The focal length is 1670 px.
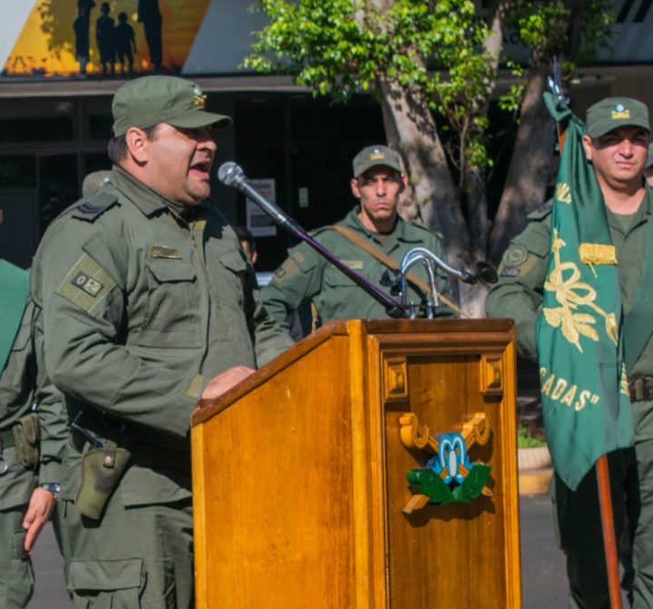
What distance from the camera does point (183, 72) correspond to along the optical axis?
18568mm

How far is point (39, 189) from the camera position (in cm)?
2020

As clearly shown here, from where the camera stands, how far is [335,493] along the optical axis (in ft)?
11.8

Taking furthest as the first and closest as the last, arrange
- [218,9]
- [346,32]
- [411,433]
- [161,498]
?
[218,9], [346,32], [161,498], [411,433]

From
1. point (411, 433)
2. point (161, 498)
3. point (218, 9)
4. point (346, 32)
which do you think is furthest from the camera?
point (218, 9)

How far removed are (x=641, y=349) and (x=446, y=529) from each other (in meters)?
2.35

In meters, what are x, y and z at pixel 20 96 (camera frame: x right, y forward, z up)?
(-3.56, 19.42, 2.42)

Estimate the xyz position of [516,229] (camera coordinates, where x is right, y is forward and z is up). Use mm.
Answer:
(1776, 15740, 699)

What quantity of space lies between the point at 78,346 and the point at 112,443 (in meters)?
0.30

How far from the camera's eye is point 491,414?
387cm

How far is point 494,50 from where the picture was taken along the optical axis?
1585cm

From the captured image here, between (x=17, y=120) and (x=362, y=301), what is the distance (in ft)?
42.5

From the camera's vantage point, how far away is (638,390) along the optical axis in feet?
19.3

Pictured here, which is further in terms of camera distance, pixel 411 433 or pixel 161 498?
pixel 161 498

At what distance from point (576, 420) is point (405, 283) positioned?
1266 mm

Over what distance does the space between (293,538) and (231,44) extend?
50.7 feet

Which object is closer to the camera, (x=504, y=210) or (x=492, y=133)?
(x=504, y=210)

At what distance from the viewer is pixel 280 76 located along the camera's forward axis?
19043 mm

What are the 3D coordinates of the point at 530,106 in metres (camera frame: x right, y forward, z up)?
(1.93, 15.95, 1.87)

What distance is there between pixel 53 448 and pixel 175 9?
13.6m

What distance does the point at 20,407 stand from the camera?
5.82 m

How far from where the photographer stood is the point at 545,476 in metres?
14.9

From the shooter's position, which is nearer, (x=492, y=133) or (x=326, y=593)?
(x=326, y=593)
